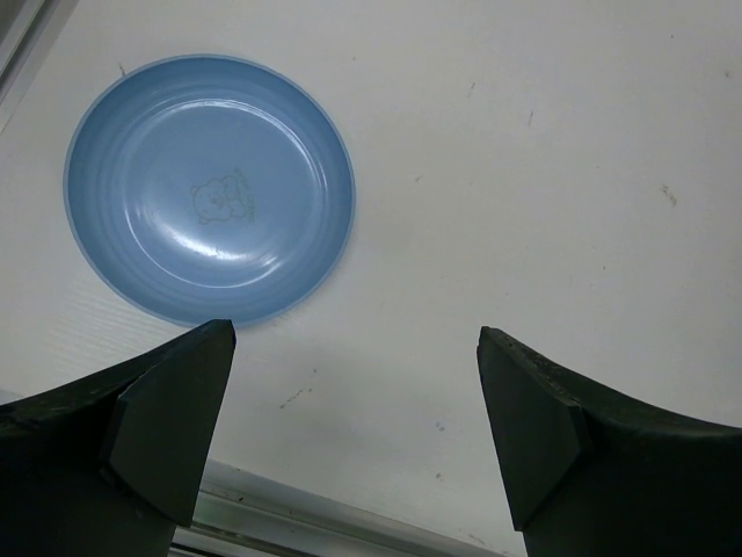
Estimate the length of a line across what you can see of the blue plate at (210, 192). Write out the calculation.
True size ≈ 19.8 cm
Edge pixels: (65, 190), (354, 190)
Size in the image = 354 - 65 = 289 px
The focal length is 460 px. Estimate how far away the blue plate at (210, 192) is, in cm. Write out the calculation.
Distance from the camera = focal length * true size / size in the image = 460 * 19.8 / 289 = 31.5 cm
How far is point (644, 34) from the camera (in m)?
0.469
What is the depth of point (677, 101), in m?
0.475
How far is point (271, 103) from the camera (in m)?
0.350
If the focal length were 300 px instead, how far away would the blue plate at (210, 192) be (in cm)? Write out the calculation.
Distance from the camera = focal length * true size / size in the image = 300 * 19.8 / 289 = 20.6 cm
